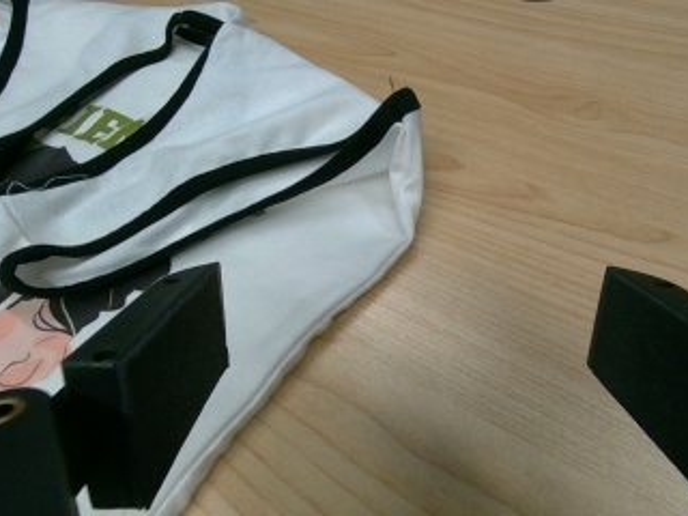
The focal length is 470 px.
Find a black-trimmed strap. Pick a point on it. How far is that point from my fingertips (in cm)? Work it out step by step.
Where the fingertips would meet: pixel (401, 284), depth ≈ 11.2 cm
Black-trimmed strap: pixel (351, 149), depth ≈ 18.1 cm
Ahead = object depth - fingertip depth = 18.1 - 11.2 = 6.9 cm
Right of the fingertips ≈ -1.4 cm
Down from the fingertips ≈ -4.8 cm
Straight-line distance = sqrt(ahead^2 + right^2 + down^2) = sqrt(6.9^2 + (-1.4)^2 + (-4.8)^2) = 8.5 cm
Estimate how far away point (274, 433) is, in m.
0.145
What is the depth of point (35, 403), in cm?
6.1
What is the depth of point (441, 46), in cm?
25.4
